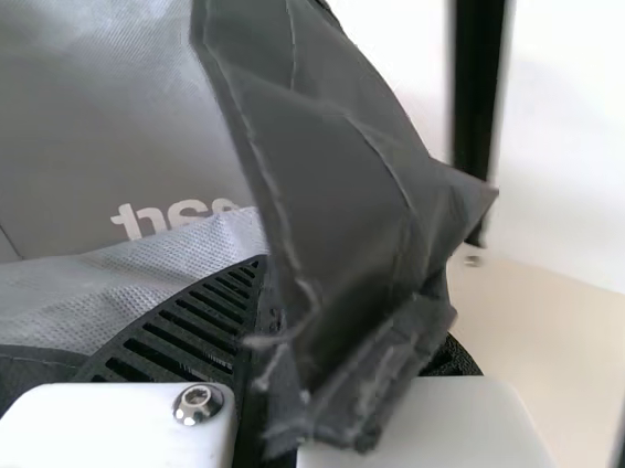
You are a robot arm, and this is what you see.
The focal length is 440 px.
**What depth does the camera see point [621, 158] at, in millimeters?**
about 296 millimeters

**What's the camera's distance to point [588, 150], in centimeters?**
about 30.6 centimeters

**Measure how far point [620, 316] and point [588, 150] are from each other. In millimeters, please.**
about 175 millimeters

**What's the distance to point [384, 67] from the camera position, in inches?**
about 14.0 inches

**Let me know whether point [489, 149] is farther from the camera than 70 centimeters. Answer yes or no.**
no

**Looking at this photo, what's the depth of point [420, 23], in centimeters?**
about 30.8 centimeters

